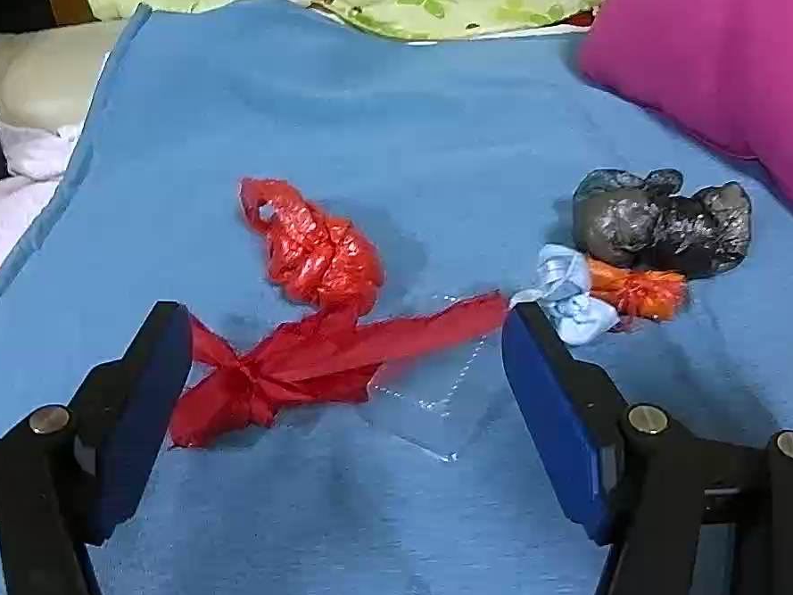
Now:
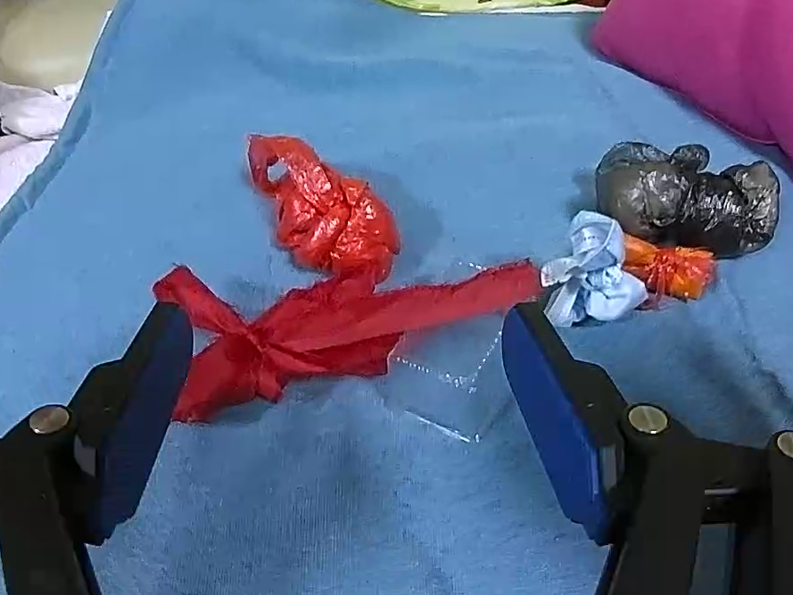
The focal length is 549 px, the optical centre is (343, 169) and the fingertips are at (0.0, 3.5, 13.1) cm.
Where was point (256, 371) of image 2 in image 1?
[249, 400]
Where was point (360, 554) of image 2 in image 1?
[347, 562]
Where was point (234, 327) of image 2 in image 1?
[228, 360]
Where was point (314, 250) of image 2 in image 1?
[302, 286]
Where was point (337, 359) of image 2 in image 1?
[323, 387]
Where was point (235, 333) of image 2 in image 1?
[229, 365]
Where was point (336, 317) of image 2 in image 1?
[323, 348]
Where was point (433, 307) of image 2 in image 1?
[411, 337]
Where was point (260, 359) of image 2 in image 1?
[253, 389]
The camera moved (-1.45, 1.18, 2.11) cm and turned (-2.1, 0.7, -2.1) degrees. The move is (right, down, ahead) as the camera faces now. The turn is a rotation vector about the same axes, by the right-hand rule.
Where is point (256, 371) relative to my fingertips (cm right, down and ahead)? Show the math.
Match in image 1: (249, 400)
Lens distortion: too large to triangulate
Estimated depth ≈ 24.2 cm
Right of the camera ≈ -4.0 cm
Down from the camera ≈ 9.5 cm
From the fingertips = (right, down, depth) − fingertips = (-4.0, 9.5, 24.2) − (0.0, 3.5, 13.1) = (-4.0, 6.0, 11.1) cm
Is that point where the fingertips would close? no
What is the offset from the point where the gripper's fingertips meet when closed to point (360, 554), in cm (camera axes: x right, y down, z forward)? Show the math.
Match in image 1: (347, 562)
Lens distortion: too large to triangulate
Estimated depth ≈ 18.7 cm
Right of the camera ≈ 0.7 cm
Down from the camera ≈ 16.0 cm
From the fingertips = (right, down, depth) − fingertips = (0.7, 16.0, 18.7) − (0.0, 3.5, 13.1) = (0.7, 12.5, 5.6) cm
Is that point where the fingertips would close? no
